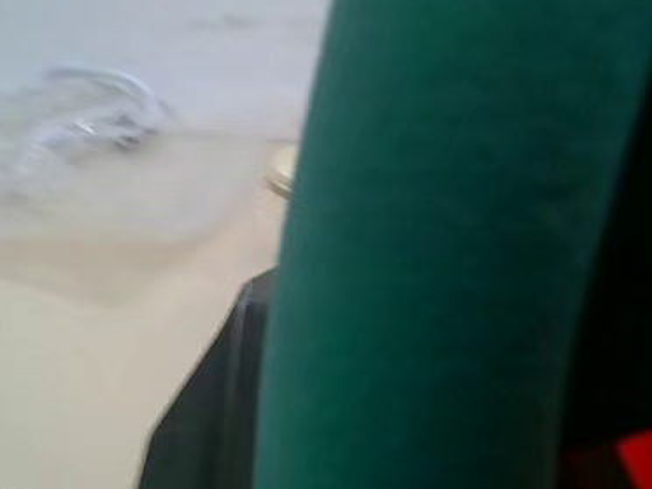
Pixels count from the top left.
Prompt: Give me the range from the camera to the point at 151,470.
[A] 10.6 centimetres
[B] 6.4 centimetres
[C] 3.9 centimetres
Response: B

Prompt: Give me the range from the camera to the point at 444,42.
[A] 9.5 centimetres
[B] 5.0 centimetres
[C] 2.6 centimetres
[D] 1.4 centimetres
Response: B

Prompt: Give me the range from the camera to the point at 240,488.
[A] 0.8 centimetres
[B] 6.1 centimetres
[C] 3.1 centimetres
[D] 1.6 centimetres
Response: B

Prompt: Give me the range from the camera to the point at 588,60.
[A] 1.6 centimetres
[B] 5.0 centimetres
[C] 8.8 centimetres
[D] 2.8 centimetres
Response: B

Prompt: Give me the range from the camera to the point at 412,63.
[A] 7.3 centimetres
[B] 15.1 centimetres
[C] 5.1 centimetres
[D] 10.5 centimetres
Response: C

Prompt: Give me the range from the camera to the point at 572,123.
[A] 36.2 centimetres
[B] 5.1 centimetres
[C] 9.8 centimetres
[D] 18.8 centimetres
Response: B

